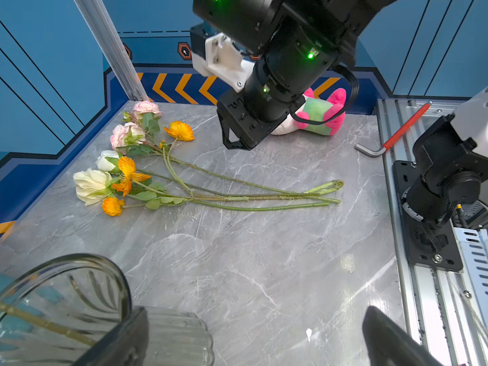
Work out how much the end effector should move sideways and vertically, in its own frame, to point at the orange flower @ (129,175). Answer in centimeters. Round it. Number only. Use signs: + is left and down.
[23, 7]
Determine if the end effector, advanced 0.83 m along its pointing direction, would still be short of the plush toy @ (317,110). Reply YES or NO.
NO
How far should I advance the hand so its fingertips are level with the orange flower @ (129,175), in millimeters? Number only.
316
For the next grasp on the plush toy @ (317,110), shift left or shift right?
right
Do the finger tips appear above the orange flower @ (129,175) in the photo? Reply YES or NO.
NO
